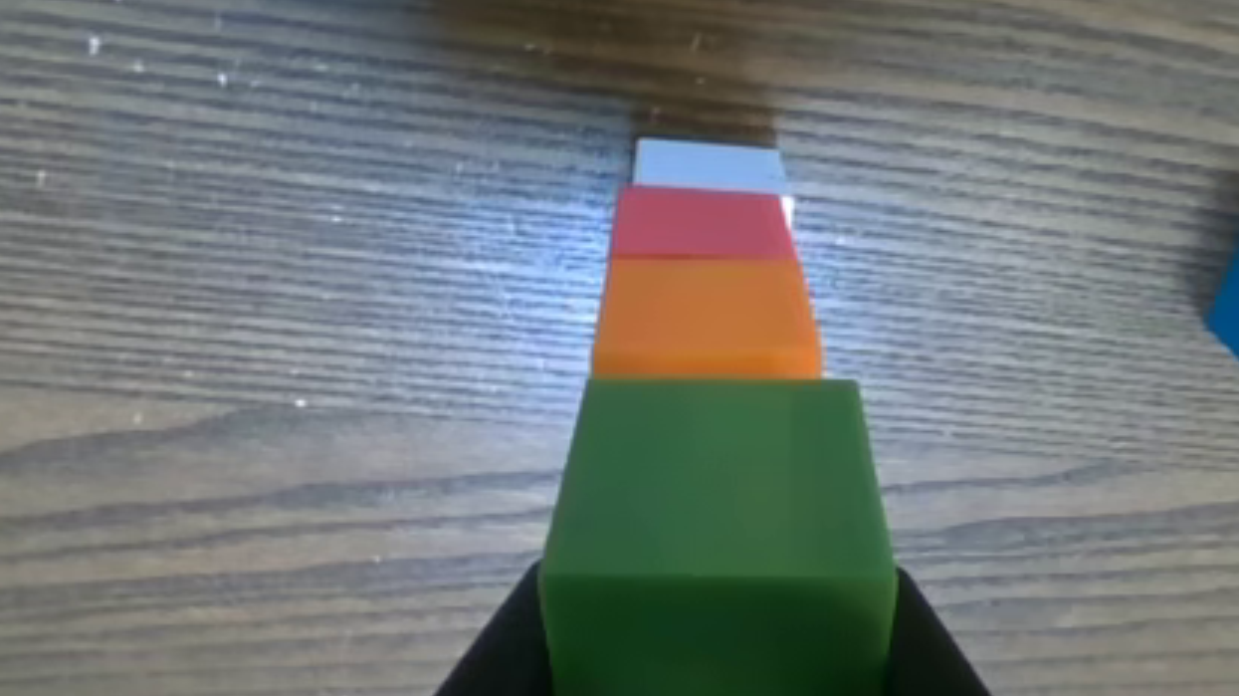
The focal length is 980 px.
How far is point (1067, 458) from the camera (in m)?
0.213
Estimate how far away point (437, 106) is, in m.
0.172
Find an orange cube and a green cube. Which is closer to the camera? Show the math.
Orange cube: pixel (700, 318), depth: about 11.1 cm
Green cube: pixel (721, 566), depth: about 7.7 cm
Compare the depths: 7.7 < 11.1
Answer: green cube
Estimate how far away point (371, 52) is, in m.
0.167
